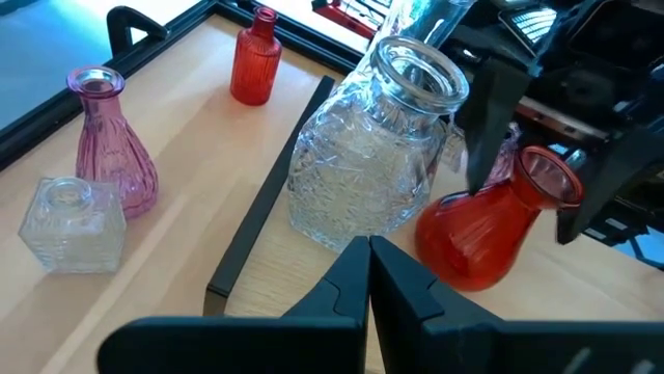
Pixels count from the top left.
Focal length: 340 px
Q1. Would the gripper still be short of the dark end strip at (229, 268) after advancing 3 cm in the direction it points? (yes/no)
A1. Yes

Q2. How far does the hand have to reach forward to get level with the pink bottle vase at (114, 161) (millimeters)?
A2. 181 mm

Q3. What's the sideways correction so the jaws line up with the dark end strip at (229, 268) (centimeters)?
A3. 6 cm left

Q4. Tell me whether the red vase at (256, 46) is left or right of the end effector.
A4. Left

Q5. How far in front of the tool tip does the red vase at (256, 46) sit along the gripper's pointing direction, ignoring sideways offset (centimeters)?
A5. 37 cm

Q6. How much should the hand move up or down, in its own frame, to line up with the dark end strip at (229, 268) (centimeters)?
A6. 4 cm down

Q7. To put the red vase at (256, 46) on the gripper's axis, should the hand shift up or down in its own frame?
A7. Up

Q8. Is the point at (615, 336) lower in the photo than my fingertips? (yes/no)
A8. Yes

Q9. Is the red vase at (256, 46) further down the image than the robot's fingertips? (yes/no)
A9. No

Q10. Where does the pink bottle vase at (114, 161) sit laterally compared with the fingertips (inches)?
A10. 8 in left

